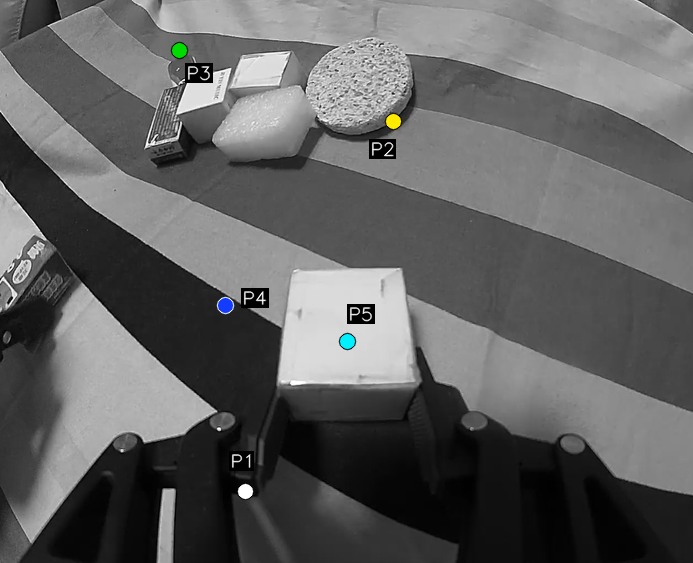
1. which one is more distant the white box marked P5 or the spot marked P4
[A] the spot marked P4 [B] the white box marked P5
[A]
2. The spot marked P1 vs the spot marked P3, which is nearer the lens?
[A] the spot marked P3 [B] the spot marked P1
[B]
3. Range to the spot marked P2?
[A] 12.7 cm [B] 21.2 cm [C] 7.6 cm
[B]
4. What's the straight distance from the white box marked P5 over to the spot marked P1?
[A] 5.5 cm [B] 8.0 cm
[A]
